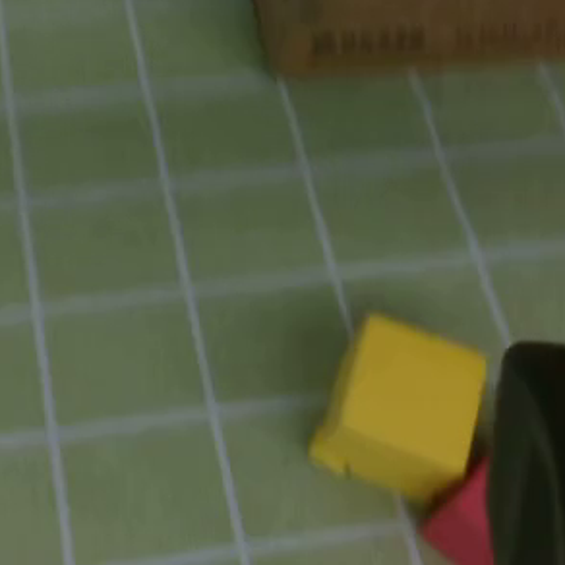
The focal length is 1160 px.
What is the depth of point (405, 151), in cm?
41.7
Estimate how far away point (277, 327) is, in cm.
37.7
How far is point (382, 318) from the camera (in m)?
0.343
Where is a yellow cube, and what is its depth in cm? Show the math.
Position in the image: (397, 426)
Endpoints: (378, 484), (434, 335)
Apparent size = √((434 − 378)² + (484 − 335)²) = 159 px
Actual size ≈ 4.7 cm
Distance from the camera = focal length × actual size / apparent size = 1160 × 4.7 / 159 = 34.3 cm
